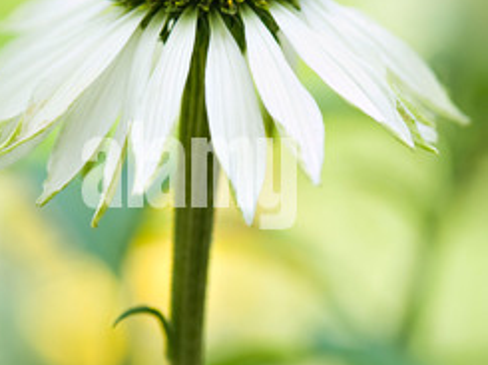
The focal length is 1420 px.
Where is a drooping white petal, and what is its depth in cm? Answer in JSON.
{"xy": [236, 118], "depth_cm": 21.3}
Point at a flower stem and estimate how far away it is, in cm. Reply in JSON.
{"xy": [186, 342], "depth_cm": 23.0}
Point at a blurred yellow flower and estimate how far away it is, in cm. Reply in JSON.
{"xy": [76, 322], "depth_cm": 37.9}
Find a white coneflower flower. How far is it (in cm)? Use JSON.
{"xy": [158, 12], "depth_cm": 23.0}
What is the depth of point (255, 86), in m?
0.22
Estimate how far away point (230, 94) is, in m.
0.21
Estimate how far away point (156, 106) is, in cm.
21.2
